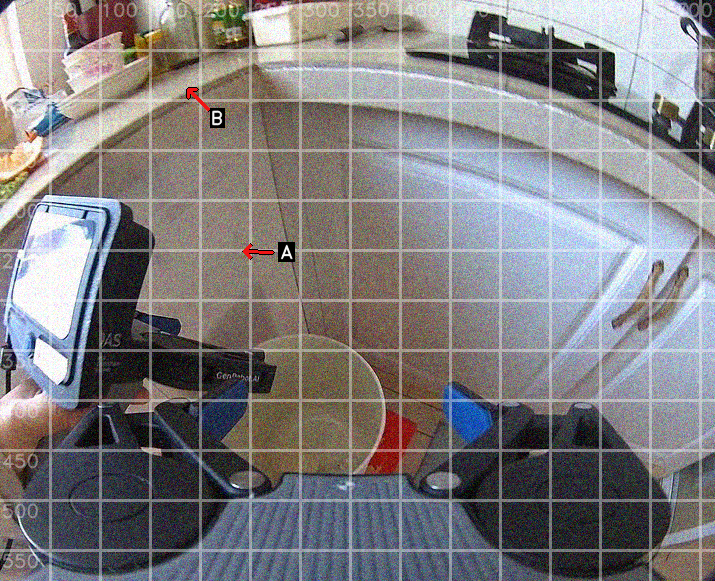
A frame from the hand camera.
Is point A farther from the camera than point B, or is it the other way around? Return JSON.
{"result": "point A"}
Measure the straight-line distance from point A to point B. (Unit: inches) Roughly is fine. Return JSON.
{"result_in": 12}
